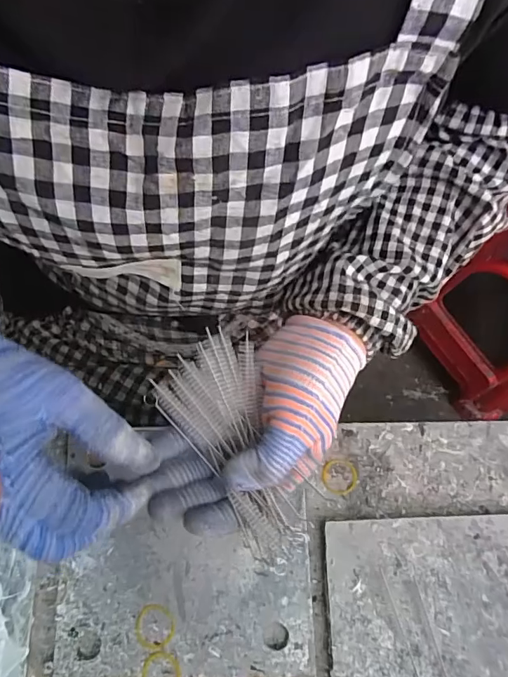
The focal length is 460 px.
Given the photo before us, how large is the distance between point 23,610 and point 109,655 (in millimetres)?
73

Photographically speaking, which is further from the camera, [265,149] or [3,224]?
[3,224]

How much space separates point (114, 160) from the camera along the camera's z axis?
0.700 feet

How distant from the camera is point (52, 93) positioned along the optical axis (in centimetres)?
20.1

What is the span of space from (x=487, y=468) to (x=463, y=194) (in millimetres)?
227

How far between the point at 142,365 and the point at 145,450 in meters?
0.223

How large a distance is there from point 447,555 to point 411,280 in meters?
0.218

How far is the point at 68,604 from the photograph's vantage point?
0.320 m

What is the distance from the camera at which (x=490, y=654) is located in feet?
1.059

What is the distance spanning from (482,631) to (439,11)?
0.386 metres

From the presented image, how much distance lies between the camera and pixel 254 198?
22.4cm

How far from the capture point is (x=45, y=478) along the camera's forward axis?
0.694ft

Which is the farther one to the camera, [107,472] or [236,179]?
[107,472]

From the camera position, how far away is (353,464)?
38.3cm

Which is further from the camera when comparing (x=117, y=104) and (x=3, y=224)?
(x=3, y=224)

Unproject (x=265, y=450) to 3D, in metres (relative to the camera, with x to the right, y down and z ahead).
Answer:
(0.007, 0.066, 0.259)

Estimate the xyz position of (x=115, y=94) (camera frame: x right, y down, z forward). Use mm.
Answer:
(-59, -103, 206)

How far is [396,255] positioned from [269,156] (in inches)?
5.25

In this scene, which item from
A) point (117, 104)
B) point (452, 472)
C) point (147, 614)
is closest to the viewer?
point (117, 104)

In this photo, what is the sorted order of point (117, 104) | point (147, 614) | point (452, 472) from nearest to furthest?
point (117, 104) → point (147, 614) → point (452, 472)

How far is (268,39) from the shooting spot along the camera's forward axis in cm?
18.2

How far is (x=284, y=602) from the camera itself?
0.333m

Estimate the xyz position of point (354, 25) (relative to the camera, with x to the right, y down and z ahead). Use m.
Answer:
(0.036, -0.112, 0.180)
